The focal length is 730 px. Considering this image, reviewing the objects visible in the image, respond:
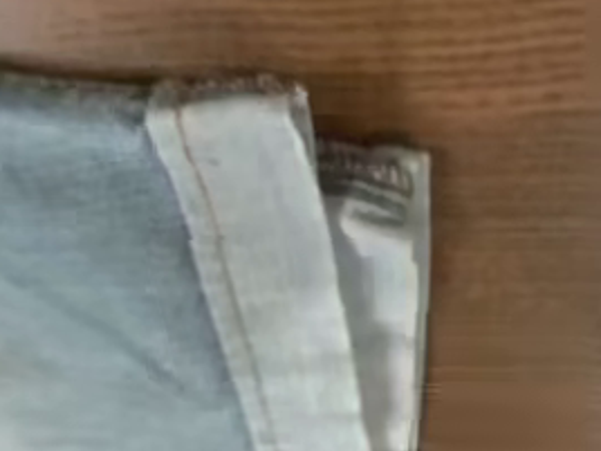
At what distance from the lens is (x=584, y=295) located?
19.9cm

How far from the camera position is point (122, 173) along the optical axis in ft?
0.665

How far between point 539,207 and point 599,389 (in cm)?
5.7

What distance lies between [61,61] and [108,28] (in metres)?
0.017

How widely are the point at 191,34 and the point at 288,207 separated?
5.2cm

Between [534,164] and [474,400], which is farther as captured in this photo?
[474,400]

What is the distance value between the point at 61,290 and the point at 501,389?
0.435ft

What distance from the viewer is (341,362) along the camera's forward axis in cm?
20.4

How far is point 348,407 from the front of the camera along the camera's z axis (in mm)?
209

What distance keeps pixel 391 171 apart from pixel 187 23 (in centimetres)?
6.6

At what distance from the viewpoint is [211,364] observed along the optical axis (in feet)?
0.717

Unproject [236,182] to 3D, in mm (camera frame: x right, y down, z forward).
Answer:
(-17, -11, 190)

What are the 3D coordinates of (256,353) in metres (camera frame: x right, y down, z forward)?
(-0.012, 0.036, 0.208)

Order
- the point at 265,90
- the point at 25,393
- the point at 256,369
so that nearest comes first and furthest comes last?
the point at 265,90
the point at 256,369
the point at 25,393

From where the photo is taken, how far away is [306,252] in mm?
194

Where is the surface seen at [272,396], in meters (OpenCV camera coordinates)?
(-0.008, 0.049, 0.213)

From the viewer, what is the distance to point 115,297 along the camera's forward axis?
0.217 meters

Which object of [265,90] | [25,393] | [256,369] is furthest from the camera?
[25,393]

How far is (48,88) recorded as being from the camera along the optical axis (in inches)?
7.88

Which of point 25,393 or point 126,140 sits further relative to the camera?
point 25,393

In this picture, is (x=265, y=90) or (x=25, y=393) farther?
(x=25, y=393)

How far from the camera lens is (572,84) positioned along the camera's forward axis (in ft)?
0.598

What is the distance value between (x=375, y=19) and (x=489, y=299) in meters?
0.082
